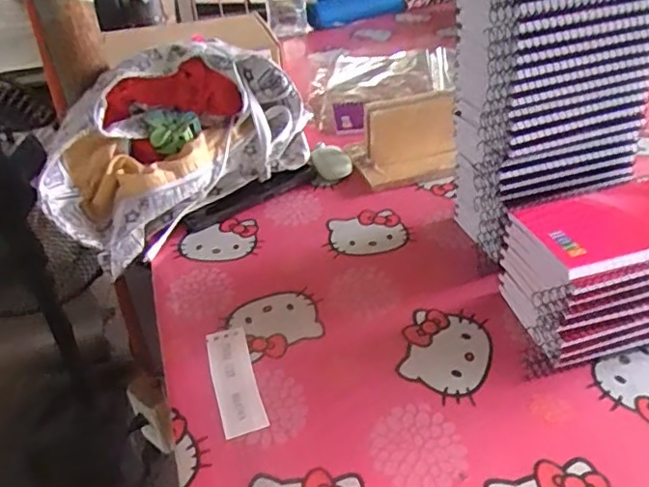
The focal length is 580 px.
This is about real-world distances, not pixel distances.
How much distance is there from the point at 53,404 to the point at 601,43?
1.527 metres

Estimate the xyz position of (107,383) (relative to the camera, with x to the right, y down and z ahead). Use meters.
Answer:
(-0.556, 0.358, 1.487)

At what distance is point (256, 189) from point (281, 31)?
0.646m

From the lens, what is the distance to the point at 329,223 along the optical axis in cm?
61.2

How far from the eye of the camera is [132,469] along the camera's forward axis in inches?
49.88

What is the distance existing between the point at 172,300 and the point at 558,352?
0.331 m

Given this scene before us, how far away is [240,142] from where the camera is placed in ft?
2.192

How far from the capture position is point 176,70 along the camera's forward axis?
2.148 ft

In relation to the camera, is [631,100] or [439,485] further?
[631,100]

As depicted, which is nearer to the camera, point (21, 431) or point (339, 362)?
point (339, 362)

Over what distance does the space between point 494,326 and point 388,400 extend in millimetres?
119

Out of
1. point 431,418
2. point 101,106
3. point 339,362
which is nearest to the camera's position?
point 431,418

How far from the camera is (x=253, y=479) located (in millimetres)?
382

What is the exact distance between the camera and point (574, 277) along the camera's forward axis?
1.298ft

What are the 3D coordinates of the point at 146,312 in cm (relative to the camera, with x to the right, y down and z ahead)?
(-27.3, 10.6, 89.0)

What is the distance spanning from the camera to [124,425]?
4.389 ft

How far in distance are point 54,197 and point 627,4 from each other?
1.749 ft

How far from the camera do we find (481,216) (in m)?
0.502

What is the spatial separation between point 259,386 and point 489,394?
6.77 inches

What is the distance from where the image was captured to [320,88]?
92.5cm

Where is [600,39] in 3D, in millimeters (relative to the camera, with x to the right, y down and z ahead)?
(204, -151, 429)

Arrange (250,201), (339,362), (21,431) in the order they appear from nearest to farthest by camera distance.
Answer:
(339,362) → (250,201) → (21,431)
